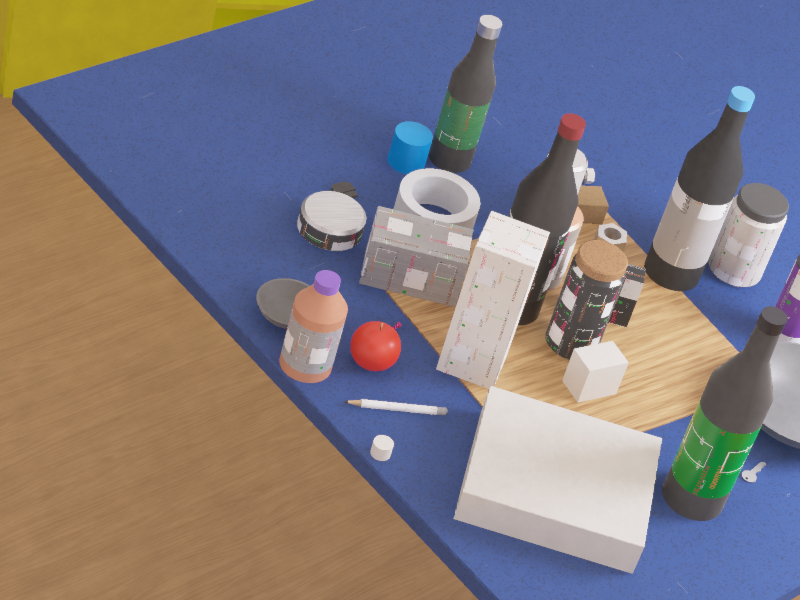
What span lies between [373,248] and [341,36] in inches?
20.90

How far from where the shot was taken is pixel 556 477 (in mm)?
2597

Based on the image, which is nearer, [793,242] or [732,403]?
[732,403]

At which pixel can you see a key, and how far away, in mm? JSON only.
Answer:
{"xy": [751, 474], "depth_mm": 2737}

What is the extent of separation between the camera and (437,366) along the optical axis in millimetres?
2748

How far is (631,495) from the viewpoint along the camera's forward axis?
260.2cm

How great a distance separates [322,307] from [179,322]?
58.62 inches

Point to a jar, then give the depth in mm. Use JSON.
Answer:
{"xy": [587, 297], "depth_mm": 2742}

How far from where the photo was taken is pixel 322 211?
2.874 m

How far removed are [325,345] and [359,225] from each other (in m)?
0.265

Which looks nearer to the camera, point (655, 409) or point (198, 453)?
point (655, 409)

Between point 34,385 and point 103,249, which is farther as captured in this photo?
point 103,249

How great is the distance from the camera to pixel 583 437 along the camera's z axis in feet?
8.713

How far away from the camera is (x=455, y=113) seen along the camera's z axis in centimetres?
298.6

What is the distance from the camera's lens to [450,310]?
2838 millimetres

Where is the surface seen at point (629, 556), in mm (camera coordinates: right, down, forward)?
(260, 291, 2560)

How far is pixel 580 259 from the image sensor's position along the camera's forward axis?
107.44 inches

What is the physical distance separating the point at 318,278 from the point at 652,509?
47.9 cm

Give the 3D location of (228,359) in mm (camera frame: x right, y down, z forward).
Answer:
(-307, 106, 4037)
